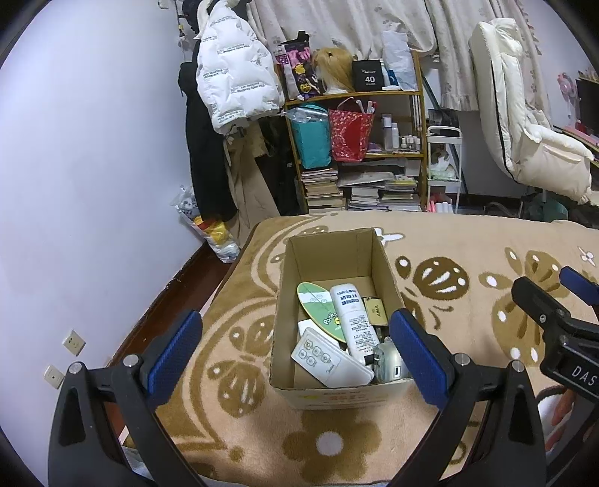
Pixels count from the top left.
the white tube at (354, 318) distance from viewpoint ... 294 mm
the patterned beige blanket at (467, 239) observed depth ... 439 mm
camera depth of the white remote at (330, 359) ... 254 mm
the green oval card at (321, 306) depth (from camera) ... 342 mm
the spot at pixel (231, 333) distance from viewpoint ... 385 mm
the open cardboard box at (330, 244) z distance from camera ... 383 mm
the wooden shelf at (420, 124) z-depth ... 912 mm
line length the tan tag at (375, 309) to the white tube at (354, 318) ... 38 mm
